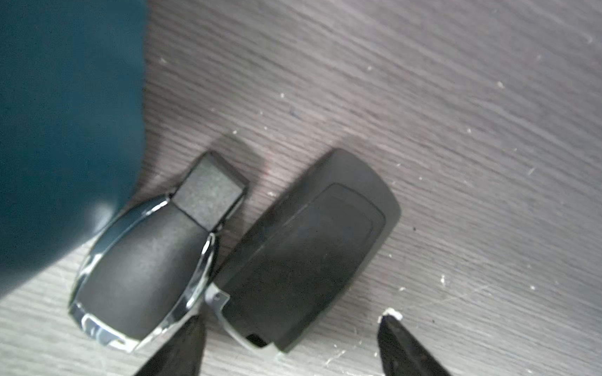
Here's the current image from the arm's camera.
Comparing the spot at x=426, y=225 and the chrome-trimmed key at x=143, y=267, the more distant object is the spot at x=426, y=225.
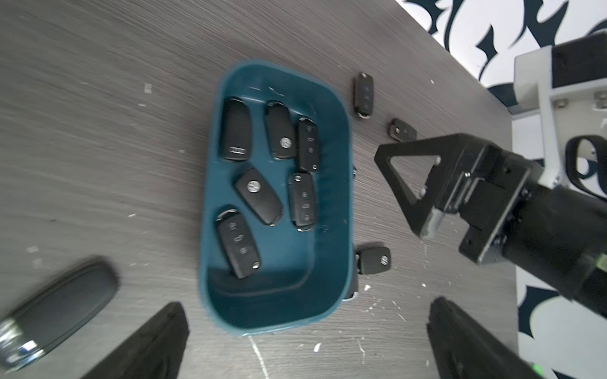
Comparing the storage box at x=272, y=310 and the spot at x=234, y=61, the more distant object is the spot at x=234, y=61.
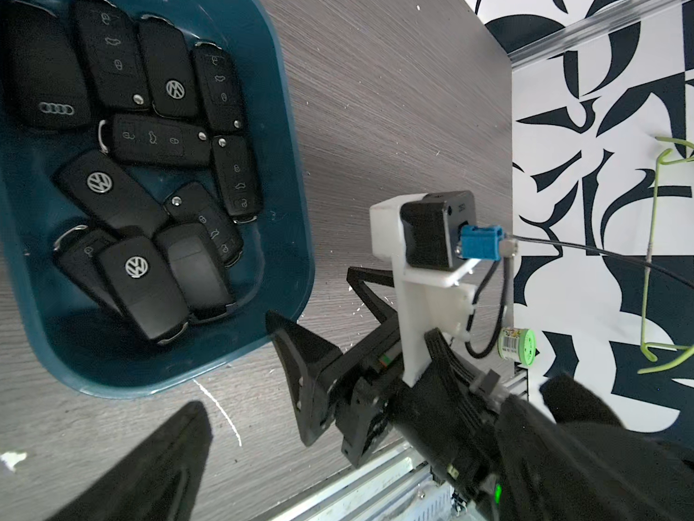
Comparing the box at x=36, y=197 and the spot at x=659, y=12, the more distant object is the spot at x=659, y=12.
